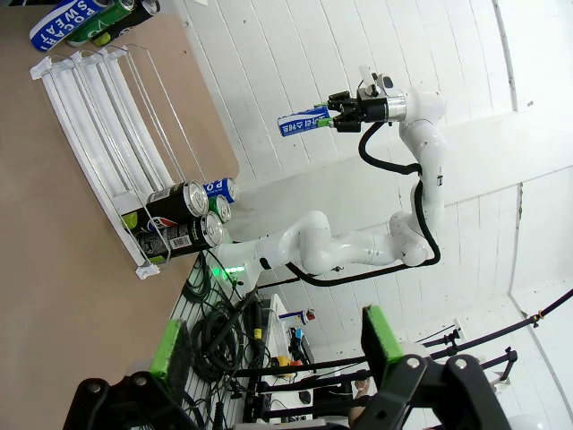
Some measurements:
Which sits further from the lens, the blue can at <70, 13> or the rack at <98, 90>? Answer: the rack
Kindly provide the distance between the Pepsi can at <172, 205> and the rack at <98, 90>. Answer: 26.3 centimeters
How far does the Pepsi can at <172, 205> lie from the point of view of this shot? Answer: 43.9 centimeters
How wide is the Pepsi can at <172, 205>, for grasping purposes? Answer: 5.4 centimeters
